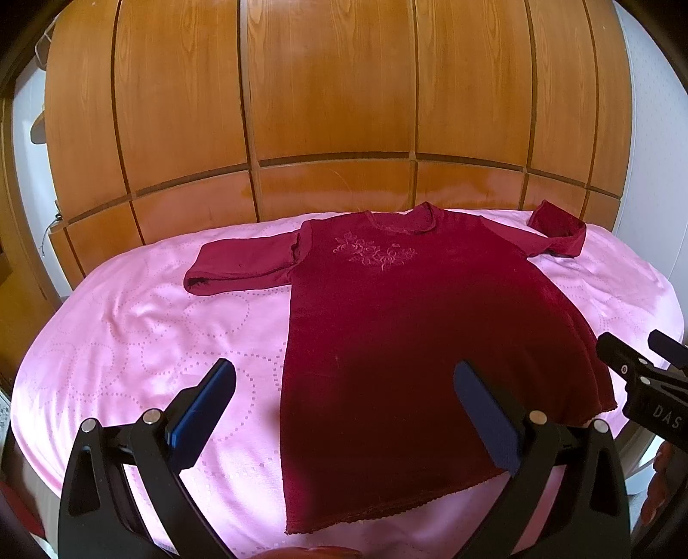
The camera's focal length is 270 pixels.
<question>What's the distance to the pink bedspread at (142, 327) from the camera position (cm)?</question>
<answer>About 32.2 centimeters.</answer>
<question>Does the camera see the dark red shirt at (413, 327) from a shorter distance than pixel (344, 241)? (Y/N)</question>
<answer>Y.</answer>
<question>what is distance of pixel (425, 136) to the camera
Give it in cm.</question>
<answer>About 55.3 centimeters.</answer>
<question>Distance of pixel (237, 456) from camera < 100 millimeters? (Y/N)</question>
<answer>N.</answer>
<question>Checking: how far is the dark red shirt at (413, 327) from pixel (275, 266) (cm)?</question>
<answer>About 23.4 centimeters.</answer>
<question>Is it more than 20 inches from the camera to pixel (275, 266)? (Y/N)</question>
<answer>N.</answer>
